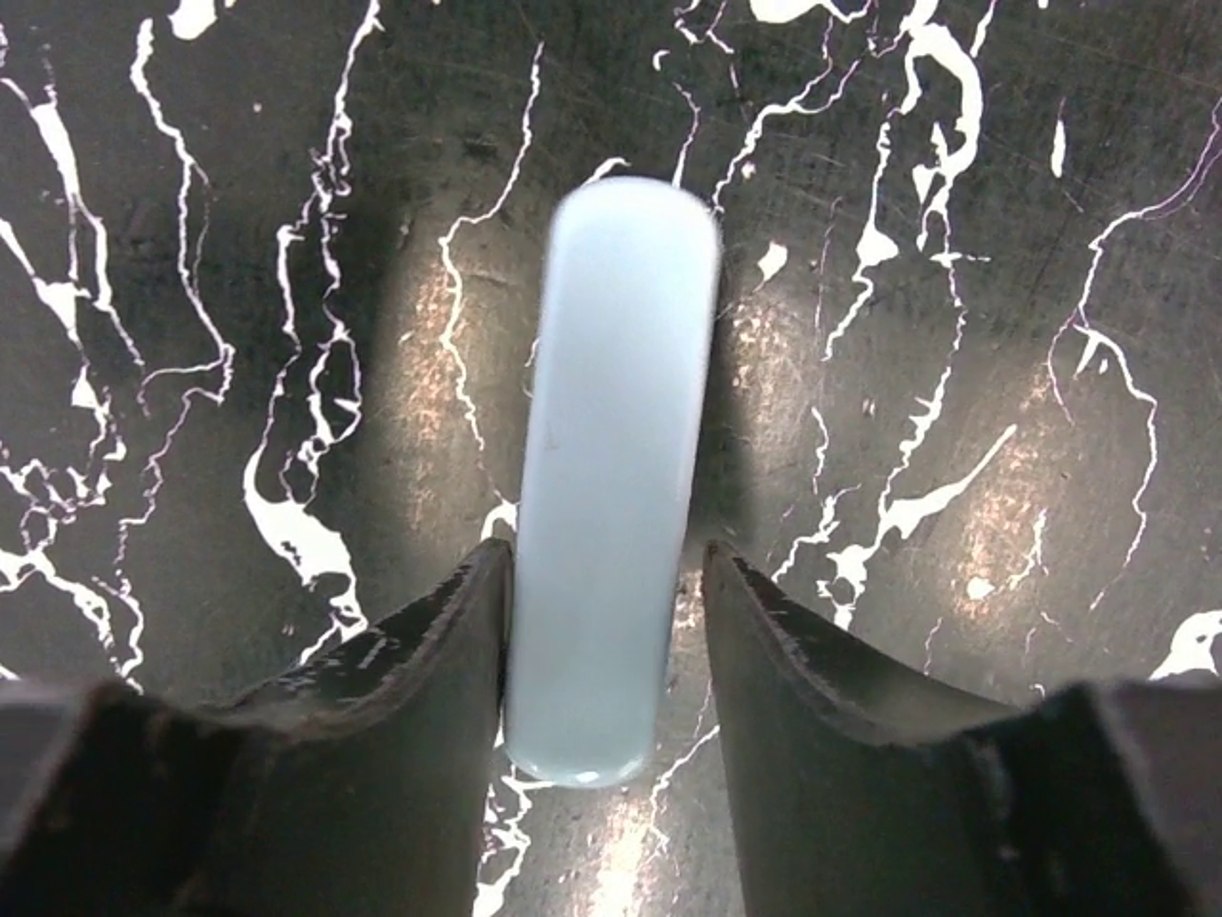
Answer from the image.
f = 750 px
Does the slim white bar at <634, 253> fit in 72 millimeters of space side to side? True or false?
Answer:
True.
I need the length of the slim white bar at <634, 253>. Answer in mm.
Answer:
108 millimeters.
